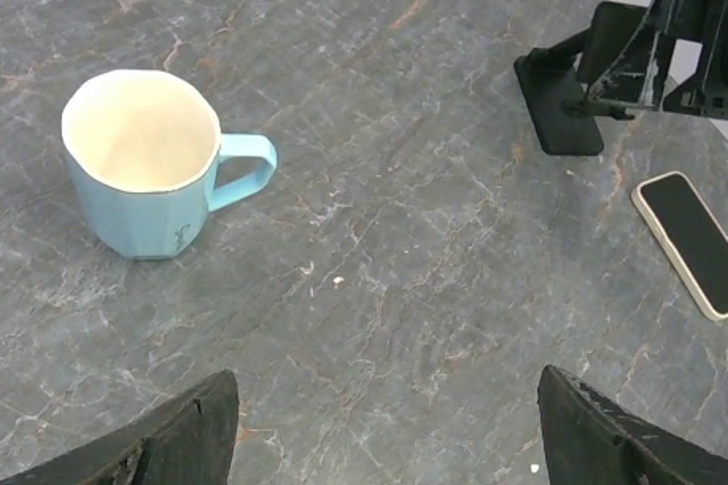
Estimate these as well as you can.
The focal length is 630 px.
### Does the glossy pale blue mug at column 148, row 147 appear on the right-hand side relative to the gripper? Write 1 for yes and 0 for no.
0

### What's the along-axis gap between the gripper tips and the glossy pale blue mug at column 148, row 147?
9.4 in.

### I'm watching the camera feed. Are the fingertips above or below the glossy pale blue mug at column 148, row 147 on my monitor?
Below.

